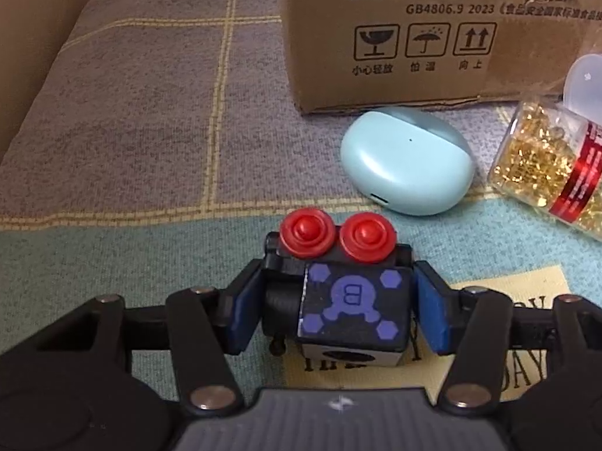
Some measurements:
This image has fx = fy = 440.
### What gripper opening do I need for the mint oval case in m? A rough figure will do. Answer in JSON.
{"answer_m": 0.06}

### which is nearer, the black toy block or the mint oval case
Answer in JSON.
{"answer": "black toy block"}

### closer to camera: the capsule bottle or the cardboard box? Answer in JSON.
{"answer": "capsule bottle"}

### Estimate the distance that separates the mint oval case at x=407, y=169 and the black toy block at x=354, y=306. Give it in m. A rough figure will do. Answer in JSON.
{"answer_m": 0.07}

